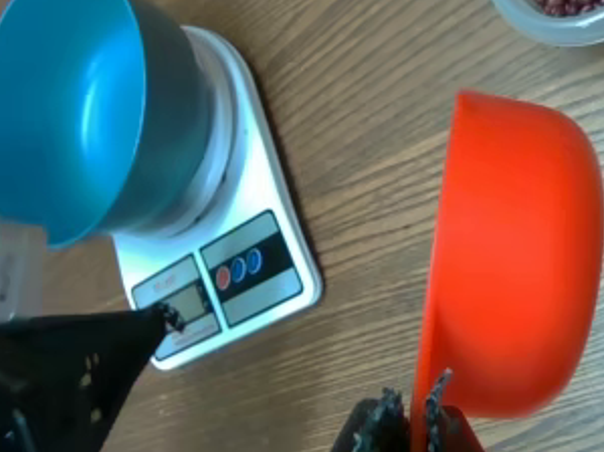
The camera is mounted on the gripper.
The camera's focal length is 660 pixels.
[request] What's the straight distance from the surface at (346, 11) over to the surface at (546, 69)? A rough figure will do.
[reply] Around 0.14m.
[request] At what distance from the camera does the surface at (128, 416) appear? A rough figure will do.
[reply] Around 0.52m.
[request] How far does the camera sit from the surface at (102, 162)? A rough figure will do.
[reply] Around 0.48m.
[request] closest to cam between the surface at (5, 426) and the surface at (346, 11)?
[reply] The surface at (5, 426).
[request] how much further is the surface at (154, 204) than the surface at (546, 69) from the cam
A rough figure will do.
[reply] Around 0.08m.
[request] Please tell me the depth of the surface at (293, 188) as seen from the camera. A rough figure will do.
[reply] Around 0.43m.
